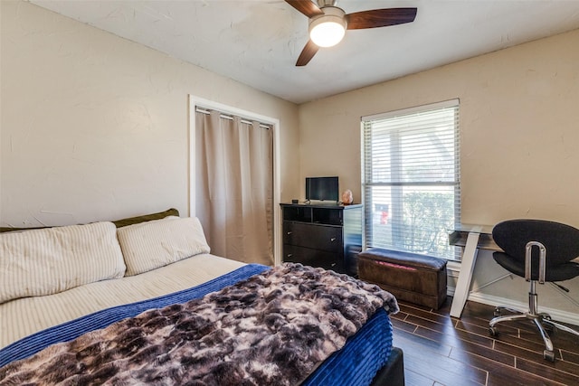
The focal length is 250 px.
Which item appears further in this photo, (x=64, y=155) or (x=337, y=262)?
(x=337, y=262)

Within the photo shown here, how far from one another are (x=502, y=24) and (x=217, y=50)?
2463 millimetres

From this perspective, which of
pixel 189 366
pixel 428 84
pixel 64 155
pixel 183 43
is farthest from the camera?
pixel 428 84

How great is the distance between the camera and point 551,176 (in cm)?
223

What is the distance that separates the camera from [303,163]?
396 cm

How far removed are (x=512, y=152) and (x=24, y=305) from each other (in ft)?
12.4

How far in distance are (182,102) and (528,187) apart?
345 cm

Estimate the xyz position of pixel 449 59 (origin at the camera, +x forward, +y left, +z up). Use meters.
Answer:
(2.60, -1.66, 1.39)

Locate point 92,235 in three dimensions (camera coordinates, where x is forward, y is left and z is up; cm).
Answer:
(164, 129, -28)

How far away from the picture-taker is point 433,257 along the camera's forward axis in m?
2.63

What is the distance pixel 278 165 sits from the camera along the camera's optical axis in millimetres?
3602

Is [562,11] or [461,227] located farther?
[461,227]

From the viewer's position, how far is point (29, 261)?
1375mm

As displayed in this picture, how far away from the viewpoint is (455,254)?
2.72 metres

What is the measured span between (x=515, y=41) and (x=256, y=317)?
10.4ft

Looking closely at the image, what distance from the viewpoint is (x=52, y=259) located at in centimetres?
144

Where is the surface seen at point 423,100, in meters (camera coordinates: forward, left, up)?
(2.87, -1.54, 1.06)

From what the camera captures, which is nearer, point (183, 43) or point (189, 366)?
point (189, 366)

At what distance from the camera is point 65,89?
1.87 meters

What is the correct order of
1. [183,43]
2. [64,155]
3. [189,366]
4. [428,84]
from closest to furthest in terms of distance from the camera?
[189,366]
[64,155]
[183,43]
[428,84]

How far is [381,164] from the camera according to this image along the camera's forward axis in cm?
321

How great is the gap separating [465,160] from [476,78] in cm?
84

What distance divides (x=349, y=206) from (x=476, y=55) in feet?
6.56
